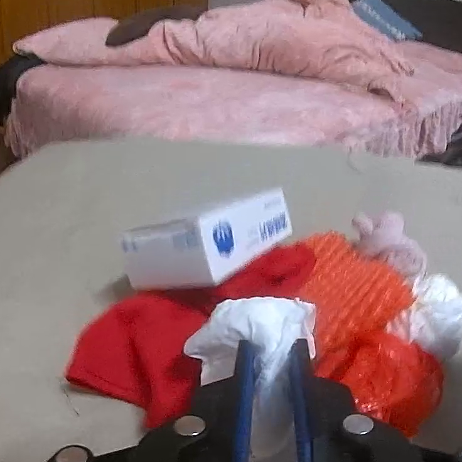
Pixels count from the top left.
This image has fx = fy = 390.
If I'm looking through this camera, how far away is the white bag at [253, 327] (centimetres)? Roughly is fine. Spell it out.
Thirteen centimetres
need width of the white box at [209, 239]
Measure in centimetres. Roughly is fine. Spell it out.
Three centimetres
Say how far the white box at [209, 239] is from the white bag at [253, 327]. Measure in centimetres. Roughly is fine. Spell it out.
Six centimetres
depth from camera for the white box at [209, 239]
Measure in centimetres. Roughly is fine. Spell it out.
Eighteen centimetres
